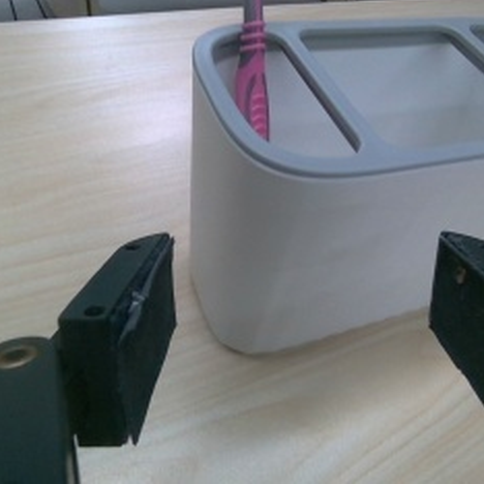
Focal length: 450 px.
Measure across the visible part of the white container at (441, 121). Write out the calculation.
Actual span ≈ 12.6 cm
Edges: (405, 22), (412, 309)
Span in pixels = √((412 - 405)² + (309 - 22)²) = 287 px
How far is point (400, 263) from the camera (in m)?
0.169
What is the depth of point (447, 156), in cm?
12.3
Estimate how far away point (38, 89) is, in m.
0.294
